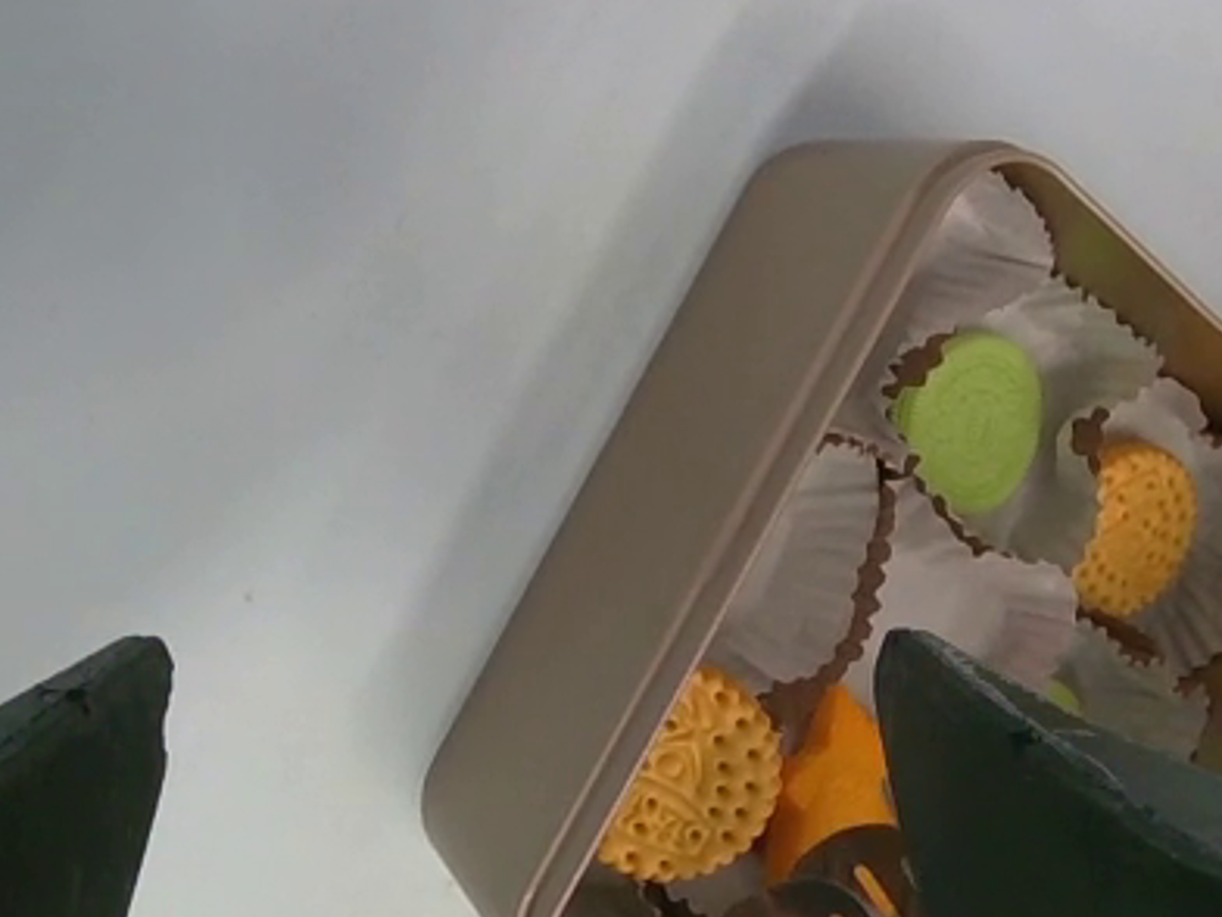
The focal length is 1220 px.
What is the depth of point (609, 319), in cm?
25.4
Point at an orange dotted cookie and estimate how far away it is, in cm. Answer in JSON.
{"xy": [693, 815], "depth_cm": 25.6}
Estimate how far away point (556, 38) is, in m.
0.233
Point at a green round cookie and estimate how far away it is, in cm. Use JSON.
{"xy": [971, 419], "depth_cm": 28.8}
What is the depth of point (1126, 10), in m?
0.290
